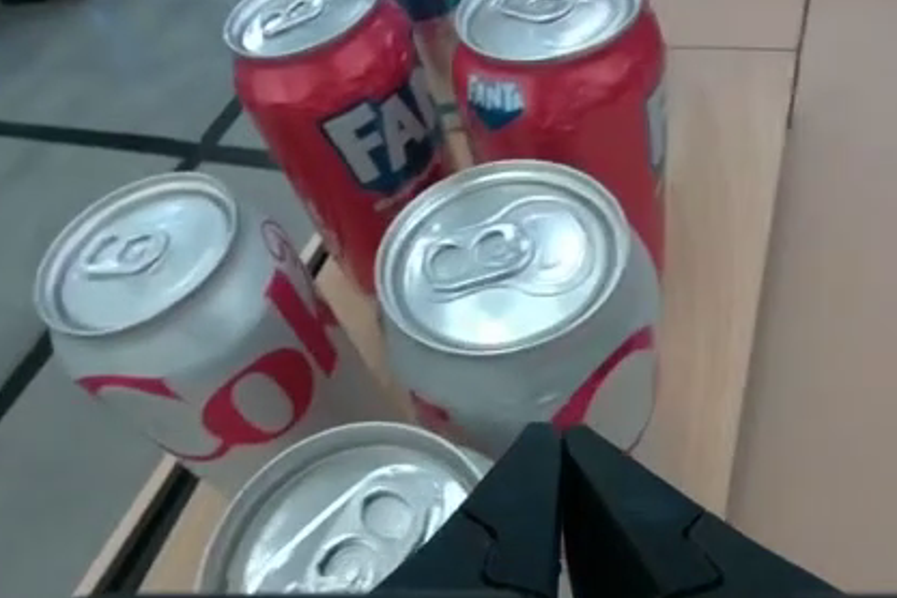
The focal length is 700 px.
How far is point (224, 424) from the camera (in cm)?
18.2
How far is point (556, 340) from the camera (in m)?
0.13
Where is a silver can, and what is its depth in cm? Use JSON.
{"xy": [347, 502], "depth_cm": 13.7}
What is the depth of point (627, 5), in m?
0.18
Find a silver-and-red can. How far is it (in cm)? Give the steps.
Position in the image: (194, 330)
Endpoints: (96, 396), (304, 271)
Size in pixels = √((304 - 96)² + (396 - 271)²) = 243 px
Physical size ≈ 5.9 cm
Distance = focal length × physical size / size in pixels = 700 × 5.9 / 243 = 17.0 cm
